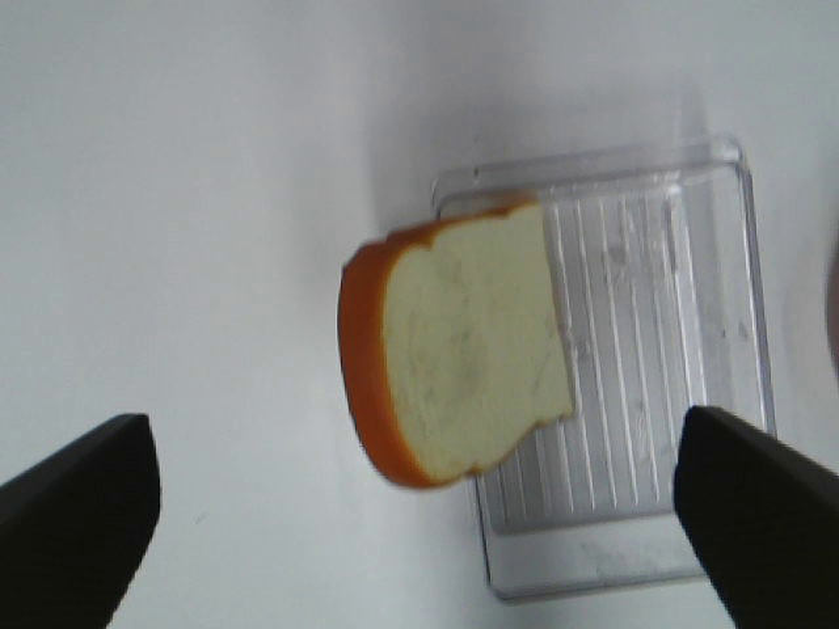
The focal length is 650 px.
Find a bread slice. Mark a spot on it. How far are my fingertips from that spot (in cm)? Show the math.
Where the fingertips would meet: pixel (416, 455), depth ≈ 12.1 cm
Bread slice: pixel (452, 354), depth ≈ 23.3 cm
Ahead = object depth − fingertip depth = 23.3 − 12.1 = 11.2 cm
Right of the fingertips ≈ 1.3 cm
Down from the fingertips ≈ -0.7 cm
Distance = √(ahead² + right² + down²) = √(11.2² + 1.3² + (-0.7)²) = 11.3 cm
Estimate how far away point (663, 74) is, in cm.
31.8
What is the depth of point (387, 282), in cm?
21.0
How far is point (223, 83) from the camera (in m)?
0.313
